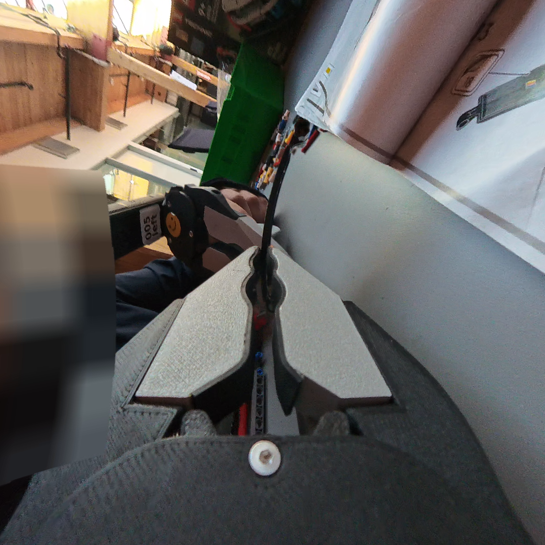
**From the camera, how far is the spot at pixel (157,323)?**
8.4 cm

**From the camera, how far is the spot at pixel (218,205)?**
23.1 cm

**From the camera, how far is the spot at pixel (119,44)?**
492.2 cm

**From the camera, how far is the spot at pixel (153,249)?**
94.3 cm

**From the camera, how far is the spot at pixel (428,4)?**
11.0 cm

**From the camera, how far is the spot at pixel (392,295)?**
12.6 cm

